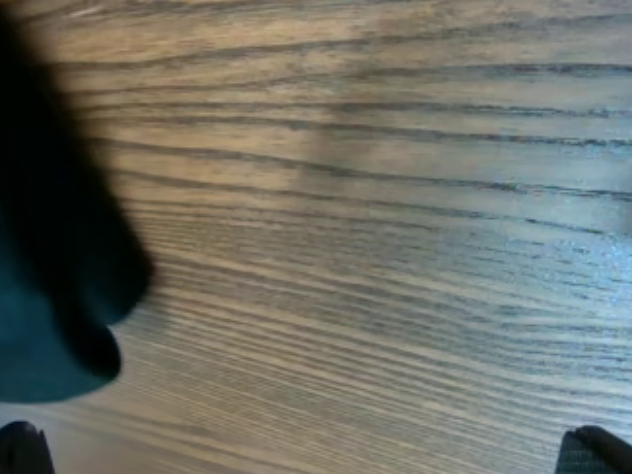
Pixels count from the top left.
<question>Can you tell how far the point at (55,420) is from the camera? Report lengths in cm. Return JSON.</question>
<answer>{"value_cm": 36.2}</answer>
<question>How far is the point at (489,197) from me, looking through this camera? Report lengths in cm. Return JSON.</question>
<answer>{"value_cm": 11.6}</answer>
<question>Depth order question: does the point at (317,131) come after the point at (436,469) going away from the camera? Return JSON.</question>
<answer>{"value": false}</answer>
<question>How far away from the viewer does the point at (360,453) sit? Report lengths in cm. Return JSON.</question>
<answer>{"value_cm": 19.9}</answer>
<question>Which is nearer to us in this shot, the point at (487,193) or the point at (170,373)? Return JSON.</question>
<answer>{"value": "point at (487,193)"}</answer>
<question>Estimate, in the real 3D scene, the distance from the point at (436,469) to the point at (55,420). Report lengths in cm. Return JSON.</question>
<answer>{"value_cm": 26.1}</answer>
